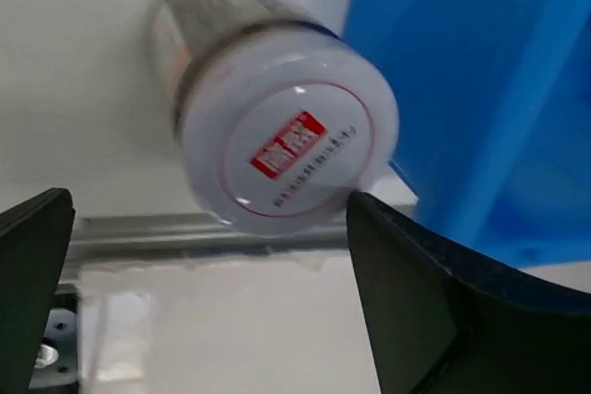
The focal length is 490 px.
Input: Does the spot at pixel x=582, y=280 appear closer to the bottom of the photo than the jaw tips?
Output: yes
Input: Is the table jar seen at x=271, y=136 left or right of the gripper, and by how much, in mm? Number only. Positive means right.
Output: +18
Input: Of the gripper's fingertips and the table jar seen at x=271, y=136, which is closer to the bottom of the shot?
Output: the gripper's fingertips
